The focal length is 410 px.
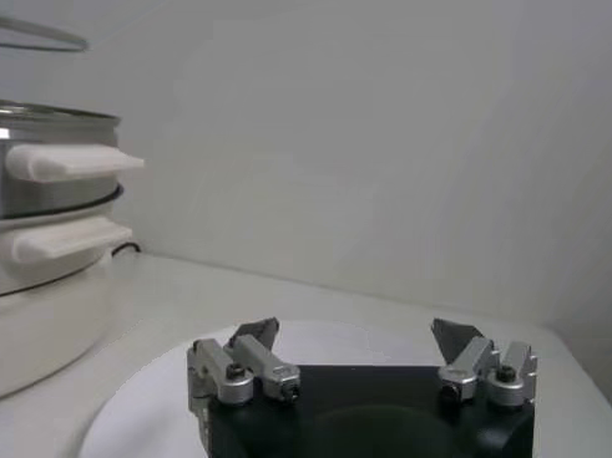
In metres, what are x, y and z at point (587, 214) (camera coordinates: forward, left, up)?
(0.515, -0.377, 0.019)

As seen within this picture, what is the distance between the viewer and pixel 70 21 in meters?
0.651

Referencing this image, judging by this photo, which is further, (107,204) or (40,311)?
(107,204)

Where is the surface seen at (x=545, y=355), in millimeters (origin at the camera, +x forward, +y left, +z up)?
(482, -297, -157)

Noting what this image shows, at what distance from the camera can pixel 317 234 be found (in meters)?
0.612

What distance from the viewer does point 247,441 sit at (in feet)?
0.403

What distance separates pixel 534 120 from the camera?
1.662 ft

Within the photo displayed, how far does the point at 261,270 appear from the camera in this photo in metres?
0.647

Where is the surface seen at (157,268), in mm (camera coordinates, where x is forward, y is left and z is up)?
(632, 222, -59)

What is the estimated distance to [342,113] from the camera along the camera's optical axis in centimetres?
56.7

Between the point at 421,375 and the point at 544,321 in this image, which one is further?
the point at 544,321

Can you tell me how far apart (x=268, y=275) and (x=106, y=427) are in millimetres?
376

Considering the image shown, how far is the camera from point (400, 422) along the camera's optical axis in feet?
0.424

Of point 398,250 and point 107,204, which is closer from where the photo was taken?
point 107,204

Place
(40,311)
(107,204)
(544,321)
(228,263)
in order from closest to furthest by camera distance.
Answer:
(40,311) → (107,204) → (544,321) → (228,263)

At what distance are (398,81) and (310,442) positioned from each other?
50.7 centimetres

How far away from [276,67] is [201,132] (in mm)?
149

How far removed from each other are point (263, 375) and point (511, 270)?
507mm

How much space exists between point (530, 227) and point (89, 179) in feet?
1.717

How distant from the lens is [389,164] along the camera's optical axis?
1.854 feet

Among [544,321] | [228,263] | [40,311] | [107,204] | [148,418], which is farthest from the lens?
[228,263]

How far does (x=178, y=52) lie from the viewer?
0.612m

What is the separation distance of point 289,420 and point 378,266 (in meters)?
0.481
